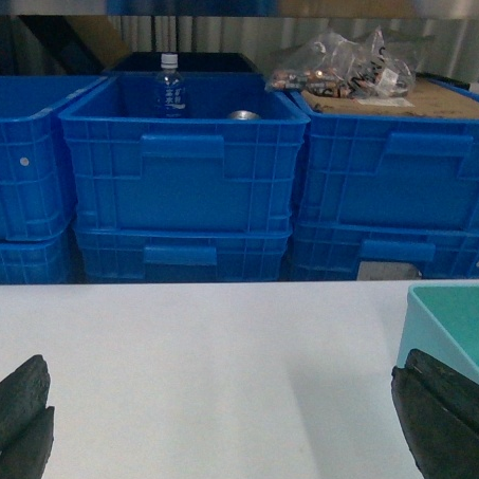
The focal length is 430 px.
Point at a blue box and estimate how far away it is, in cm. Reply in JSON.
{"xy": [117, 256], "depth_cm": 63.1}
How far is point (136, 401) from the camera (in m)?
0.414
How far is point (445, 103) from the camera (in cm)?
71.7
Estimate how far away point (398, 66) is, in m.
0.770
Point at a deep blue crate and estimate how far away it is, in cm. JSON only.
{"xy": [206, 171], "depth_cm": 56.0}
